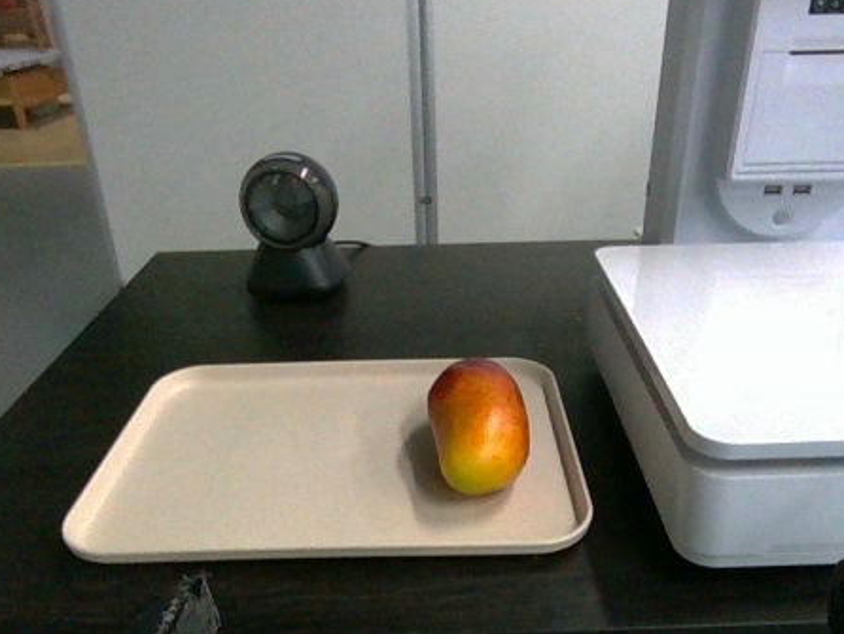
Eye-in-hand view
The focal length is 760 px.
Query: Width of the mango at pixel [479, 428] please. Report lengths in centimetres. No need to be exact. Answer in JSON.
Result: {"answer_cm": 6}
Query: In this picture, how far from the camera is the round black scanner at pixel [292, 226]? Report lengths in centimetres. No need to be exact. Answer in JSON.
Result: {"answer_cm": 72}
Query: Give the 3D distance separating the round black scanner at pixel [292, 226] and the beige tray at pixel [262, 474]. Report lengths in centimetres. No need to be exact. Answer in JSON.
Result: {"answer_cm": 32}
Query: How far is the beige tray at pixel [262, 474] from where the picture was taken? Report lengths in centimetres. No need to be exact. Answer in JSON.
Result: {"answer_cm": 48}
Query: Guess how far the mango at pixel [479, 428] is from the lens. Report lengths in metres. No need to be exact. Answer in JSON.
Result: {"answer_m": 0.44}
